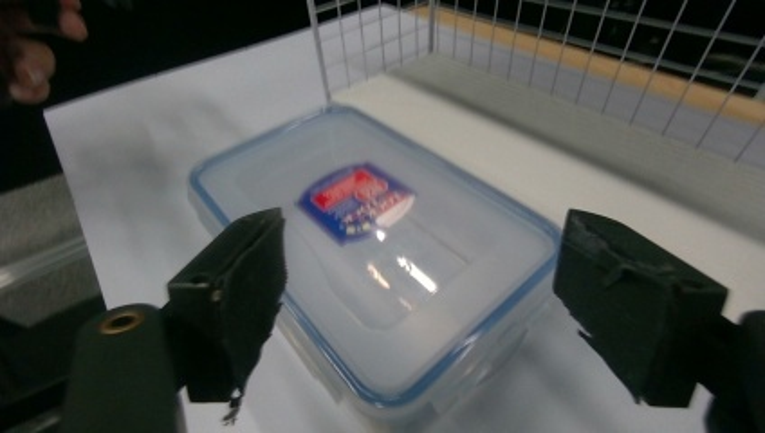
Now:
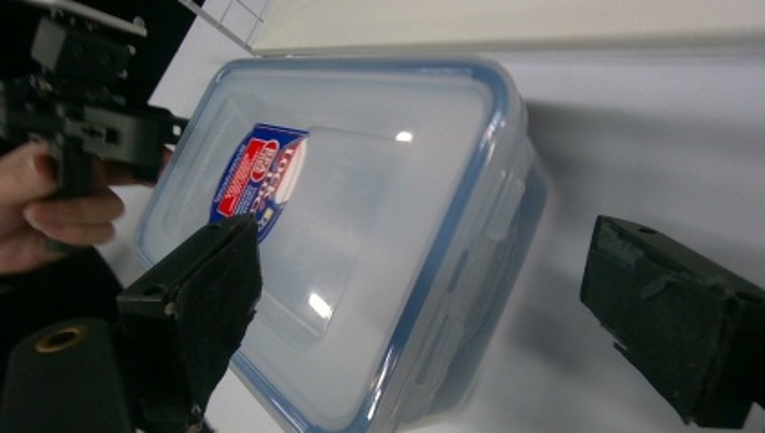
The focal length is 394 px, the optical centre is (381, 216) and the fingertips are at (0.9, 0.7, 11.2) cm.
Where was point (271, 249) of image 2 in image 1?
[362, 252]
